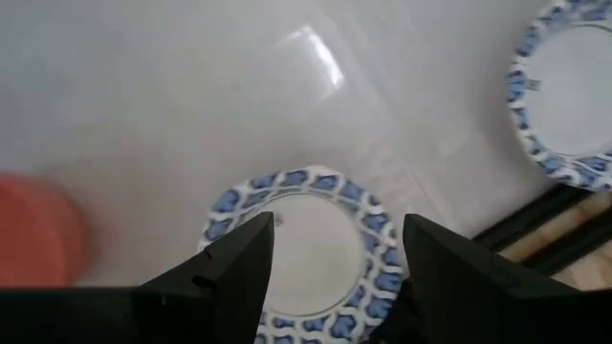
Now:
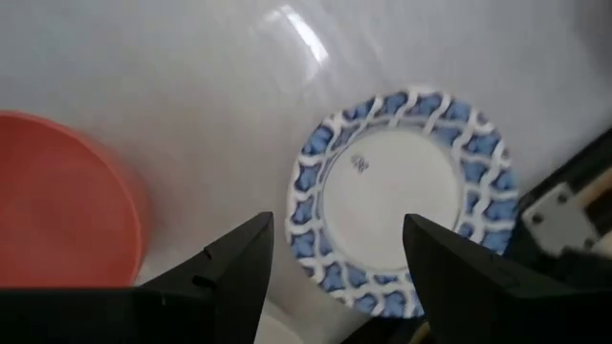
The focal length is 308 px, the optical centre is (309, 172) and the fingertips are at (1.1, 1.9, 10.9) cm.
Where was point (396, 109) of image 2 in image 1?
[300, 182]
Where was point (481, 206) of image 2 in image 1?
[373, 274]
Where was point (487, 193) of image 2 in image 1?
[378, 263]
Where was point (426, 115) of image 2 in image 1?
[327, 190]
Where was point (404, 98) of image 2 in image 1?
[305, 176]
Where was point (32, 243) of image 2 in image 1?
out of view
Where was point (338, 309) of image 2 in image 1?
out of view
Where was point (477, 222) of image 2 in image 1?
[369, 286]
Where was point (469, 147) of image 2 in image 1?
[364, 222]
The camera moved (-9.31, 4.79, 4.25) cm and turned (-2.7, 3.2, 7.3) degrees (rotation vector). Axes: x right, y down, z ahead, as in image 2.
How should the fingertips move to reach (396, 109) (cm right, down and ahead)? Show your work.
Match in image 1: (300, 182)
Lens distortion: small
With the camera's turn undone = (300, 182) rotated by (2.7, -3.2, -7.3) degrees = (283, 170)
Disparity in x = 283 - 396 = -113 px
Pixels from centre = 283 - 309 = -26 px
Depth = (focal length * move right - pixels from centre * move ahead) / disparity = (308 * (-9.31) - (-26) * 4.25) / (-113) = (-2867.48 - (-110.5)) / (-113) = -2756.98 / (-113) = 24.4 cm
Right of the camera = (x - centre x) * depth / focal length = (396 - 309) * 24.4 / 308 = 6.9 cm
Down from the camera = (y - centre y) * depth / focal length = (109 - 172) * 24.4 / 308 = -5.0 cm
Offset = (right, down, depth) - fingertips = (6.9, -5.0, 24.4) - (1.1, 1.9, 10.9) = (5.8, -6.9, 13.5) cm
Would the fingertips close on that exact spot? no
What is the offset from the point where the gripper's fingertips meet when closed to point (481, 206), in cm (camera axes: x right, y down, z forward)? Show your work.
Match in image 1: (373, 274)
Lens distortion: small
With the camera's turn undone = (373, 274) rotated by (2.7, -3.2, -7.3) degrees = (366, 250)
Disparity in x = 366 - 481 = -115 px
Pixels from centre = 366 - 309 = 57 px
Depth = (focal length * move right - pixels from centre * move ahead) / disparity = (308 * (-9.31) - 57 * 4.25) / (-115) = (-2867.48 - 242.25) / (-115) = -3109.73 / (-115) = 27.0 cm
Right of the camera = (x - centre x) * depth / focal length = (481 - 309) * 27.0 / 308 = 15.1 cm
Down from the camera = (y - centre y) * depth / focal length = (206 - 172) * 27.0 / 308 = 3.0 cm
Offset = (right, down, depth) - fingertips = (15.1, 3.0, 27.0) - (1.1, 1.9, 10.9) = (14.0, 1.1, 16.1) cm
Would the fingertips close on that exact spot? no
